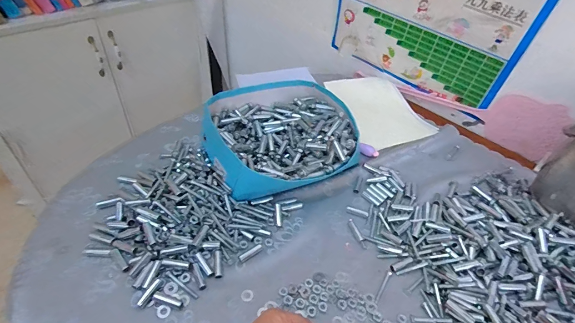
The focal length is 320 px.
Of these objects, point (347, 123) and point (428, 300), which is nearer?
point (428, 300)

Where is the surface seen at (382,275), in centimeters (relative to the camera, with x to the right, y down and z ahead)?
(14.5, 17.3, 49.1)

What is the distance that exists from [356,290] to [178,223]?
28.9 cm

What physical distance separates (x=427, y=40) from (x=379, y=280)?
0.577 m

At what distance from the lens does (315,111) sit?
2.221 ft

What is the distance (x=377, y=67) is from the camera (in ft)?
2.911

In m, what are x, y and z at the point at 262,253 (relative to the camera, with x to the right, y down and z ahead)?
(-0.038, 0.142, 0.506)

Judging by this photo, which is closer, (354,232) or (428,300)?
(428,300)

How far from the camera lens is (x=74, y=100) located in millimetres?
1143

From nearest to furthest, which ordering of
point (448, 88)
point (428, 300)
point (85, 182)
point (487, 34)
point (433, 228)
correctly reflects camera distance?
point (428, 300), point (433, 228), point (85, 182), point (487, 34), point (448, 88)

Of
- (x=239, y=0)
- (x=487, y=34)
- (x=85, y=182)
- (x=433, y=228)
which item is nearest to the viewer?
(x=433, y=228)

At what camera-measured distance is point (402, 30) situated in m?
0.784

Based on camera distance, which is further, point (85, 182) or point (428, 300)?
point (85, 182)

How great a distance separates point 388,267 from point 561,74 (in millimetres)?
525

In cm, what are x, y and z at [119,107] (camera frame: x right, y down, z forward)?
(-64.2, -20.9, 125.3)

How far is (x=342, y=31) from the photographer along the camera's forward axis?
0.901 m

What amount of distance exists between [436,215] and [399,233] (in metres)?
0.080

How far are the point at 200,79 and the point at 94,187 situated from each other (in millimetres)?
865

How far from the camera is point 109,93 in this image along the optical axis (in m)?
1.191

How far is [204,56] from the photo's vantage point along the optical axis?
1311mm

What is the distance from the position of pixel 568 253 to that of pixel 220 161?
0.594 metres

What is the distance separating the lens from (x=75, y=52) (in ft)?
3.305

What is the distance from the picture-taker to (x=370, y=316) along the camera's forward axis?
44.9 centimetres
